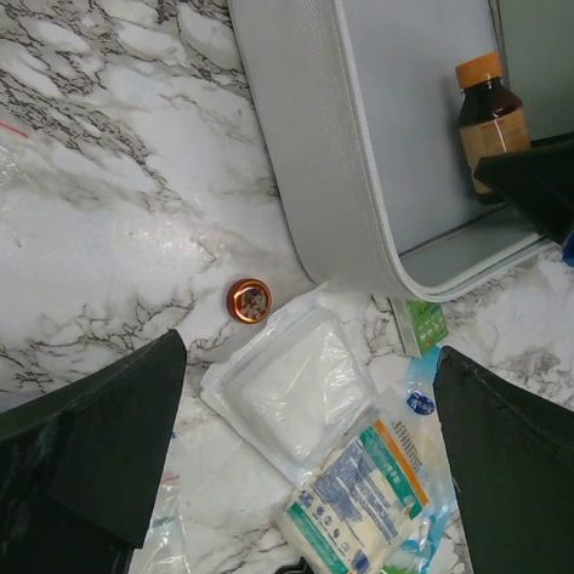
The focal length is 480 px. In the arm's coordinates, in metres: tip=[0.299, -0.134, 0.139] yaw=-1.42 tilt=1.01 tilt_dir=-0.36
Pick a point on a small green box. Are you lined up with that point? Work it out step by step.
Small green box: pixel (420, 320)
Where the gripper would land if it went straight down: (163, 326)
Error right in the picture ≈ 0.181 m
Error up in the picture ≈ -0.006 m
Picture right, in the arm's axes = (cos(yaw), sin(yaw)) = (cos(-1.42), sin(-1.42)) = (0.150, -0.989)
Picture up, in the arm's axes = (-sin(yaw), cos(yaw)) = (0.989, 0.150)
Move = error right * picture right + error up * picture up = 0.181 * (0.150, -0.989) + (-0.006) * (0.989, 0.150) = (0.021, -0.180) m
New position = tip + move = (0.299, -0.134) + (0.021, -0.180) = (0.320, -0.314) m
Length of the move = sqrt(0.021^2 + (-0.180)^2) = 0.181 m
Lined up (within 0.02 m)? 0.181 >= 0.02, so no
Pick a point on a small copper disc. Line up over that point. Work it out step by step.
Small copper disc: pixel (250, 300)
Where the gripper would land if it went straight down: (163, 326)
Error right in the picture ≈ 0.047 m
Error up in the picture ≈ 0.012 m
Picture right, in the arm's axes = (cos(yaw), sin(yaw)) = (cos(-1.42), sin(-1.42)) = (0.150, -0.989)
Picture up, in the arm's axes = (-sin(yaw), cos(yaw)) = (0.989, 0.150)
Move = error right * picture right + error up * picture up = 0.047 * (0.150, -0.989) + 0.012 * (0.989, 0.150) = (0.019, -0.045) m
New position = tip + move = (0.299, -0.134) + (0.019, -0.045) = (0.318, -0.179) m
Length of the move = sqrt(0.019^2 + (-0.045)^2) = 0.049 m
Lined up before the move (within 0.02 m)? 0.049 >= 0.02, so no
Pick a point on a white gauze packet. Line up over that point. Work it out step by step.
White gauze packet: pixel (296, 387)
Where the gripper would land if it went straight down: (163, 326)
Error right in the picture ≈ 0.068 m
Error up in the picture ≈ -0.038 m
Picture right, in the arm's axes = (cos(yaw), sin(yaw)) = (cos(-1.42), sin(-1.42)) = (0.150, -0.989)
Picture up, in the arm's axes = (-sin(yaw), cos(yaw)) = (0.989, 0.150)
Move = error right * picture right + error up * picture up = 0.068 * (0.150, -0.989) + (-0.038) * (0.989, 0.150) = (-0.027, -0.073) m
New position = tip + move = (0.299, -0.134) + (-0.027, -0.073) = (0.272, -0.207) m
Length of the move = sqrt((-0.027)^2 + (-0.073)^2) = 0.078 m
Lined up before the move (within 0.02 m)? 0.078 >= 0.02, so no
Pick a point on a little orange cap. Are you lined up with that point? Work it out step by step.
Little orange cap: pixel (484, 67)
Where the gripper would land if it went straight down: (163, 326)
Error right in the picture ≈ 0.201 m
Error up in the picture ≈ 0.168 m
Picture right, in the arm's axes = (cos(yaw), sin(yaw)) = (cos(-1.42), sin(-1.42)) = (0.150, -0.989)
Picture up, in the arm's axes = (-sin(yaw), cos(yaw)) = (0.989, 0.150)
Move = error right * picture right + error up * picture up = 0.201 * (0.150, -0.989) + 0.168 * (0.989, 0.150) = (0.196, -0.174) m
New position = tip + move = (0.299, -0.134) + (0.196, -0.174) = (0.495, -0.308) m
Length of the move = sqrt(0.196^2 + (-0.174)^2) = 0.262 m
Lined up (within 0.02 m)? 0.262 >= 0.02, so no
